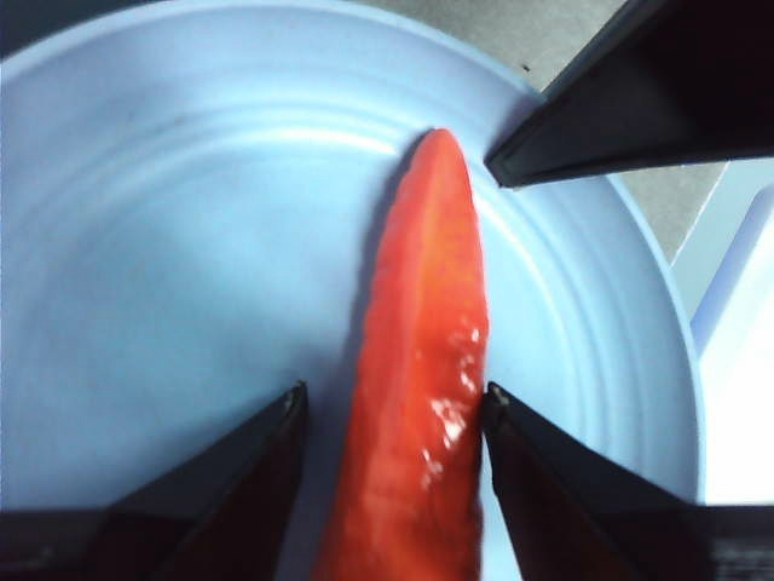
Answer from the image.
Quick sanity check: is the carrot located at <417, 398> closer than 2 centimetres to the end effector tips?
Yep.

